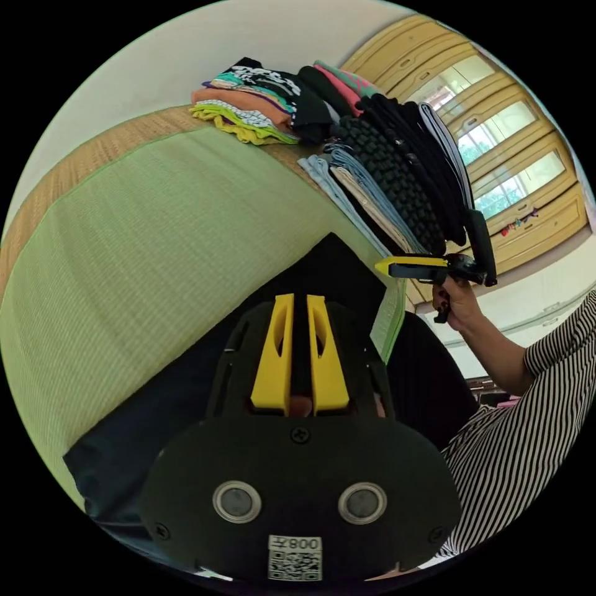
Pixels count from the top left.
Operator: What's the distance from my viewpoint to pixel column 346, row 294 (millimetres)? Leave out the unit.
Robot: 326
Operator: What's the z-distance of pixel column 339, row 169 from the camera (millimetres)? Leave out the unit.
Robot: 373
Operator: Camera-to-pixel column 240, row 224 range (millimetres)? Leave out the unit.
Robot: 281
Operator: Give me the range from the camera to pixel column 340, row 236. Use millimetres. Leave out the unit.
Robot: 396
